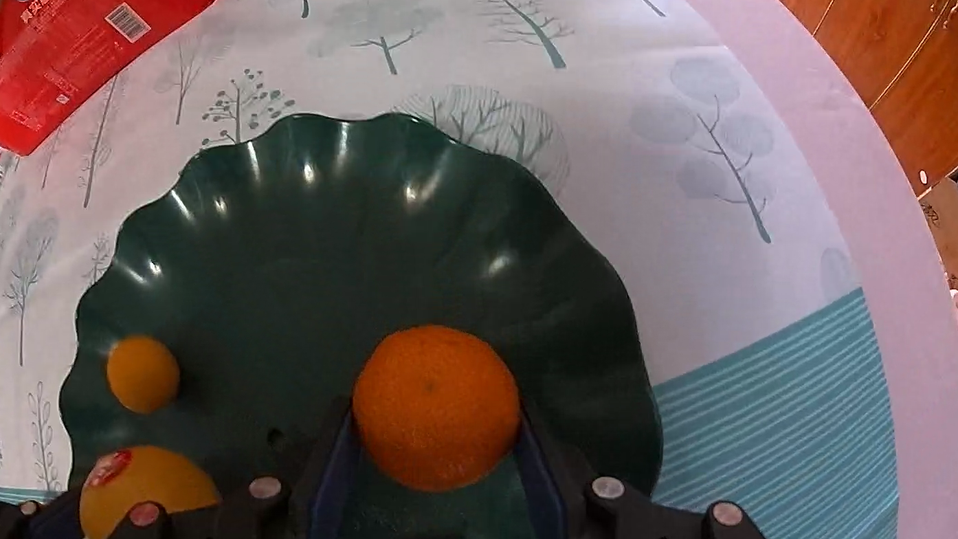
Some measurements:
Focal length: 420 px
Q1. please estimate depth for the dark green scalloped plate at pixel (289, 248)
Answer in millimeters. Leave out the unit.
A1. 154

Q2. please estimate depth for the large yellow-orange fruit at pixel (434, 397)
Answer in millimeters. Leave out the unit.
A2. 100

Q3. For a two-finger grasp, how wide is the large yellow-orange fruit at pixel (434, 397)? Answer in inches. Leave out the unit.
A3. 1.7

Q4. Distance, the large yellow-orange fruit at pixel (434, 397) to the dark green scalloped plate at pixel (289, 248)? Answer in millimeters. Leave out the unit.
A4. 89

